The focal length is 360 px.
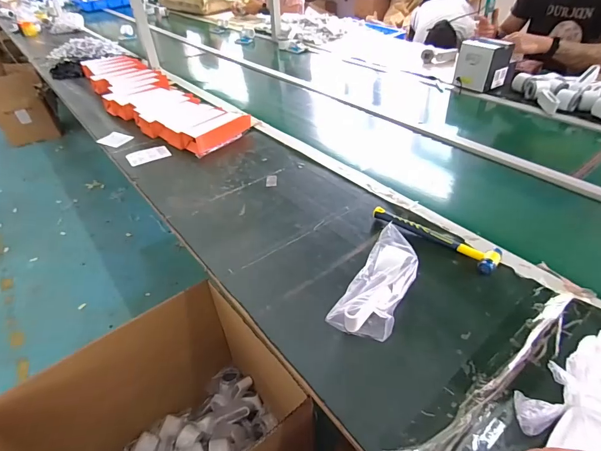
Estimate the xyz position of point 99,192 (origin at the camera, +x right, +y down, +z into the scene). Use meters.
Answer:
(-1.247, -0.204, 2.242)

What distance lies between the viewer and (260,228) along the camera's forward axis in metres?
0.755

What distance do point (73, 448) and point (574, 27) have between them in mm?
2060

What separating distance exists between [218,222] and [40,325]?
1.381 m

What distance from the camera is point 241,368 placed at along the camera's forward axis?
1.020m

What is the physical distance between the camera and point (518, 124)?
1644 millimetres

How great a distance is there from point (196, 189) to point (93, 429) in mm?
611

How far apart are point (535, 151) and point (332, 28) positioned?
3.846 feet

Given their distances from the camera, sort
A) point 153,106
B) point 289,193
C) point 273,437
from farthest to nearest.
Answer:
point 153,106 → point 289,193 → point 273,437

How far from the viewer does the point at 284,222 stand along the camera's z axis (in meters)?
0.763

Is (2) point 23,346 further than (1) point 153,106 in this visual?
Yes

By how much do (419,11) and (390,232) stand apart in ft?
7.060

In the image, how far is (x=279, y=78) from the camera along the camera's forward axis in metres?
2.191

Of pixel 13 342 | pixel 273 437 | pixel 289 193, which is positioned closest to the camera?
pixel 273 437

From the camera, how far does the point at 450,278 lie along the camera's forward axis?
61.4 cm

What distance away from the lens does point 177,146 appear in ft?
3.475

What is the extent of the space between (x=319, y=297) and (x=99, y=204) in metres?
2.000

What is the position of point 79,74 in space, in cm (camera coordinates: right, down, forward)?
(-97.6, -66.9, 159.6)

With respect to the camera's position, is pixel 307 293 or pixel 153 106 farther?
pixel 153 106

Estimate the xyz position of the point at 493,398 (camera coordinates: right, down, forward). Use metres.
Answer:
(0.246, 0.220, 0.461)

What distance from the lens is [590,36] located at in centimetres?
132.2

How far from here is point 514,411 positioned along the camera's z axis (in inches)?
17.34
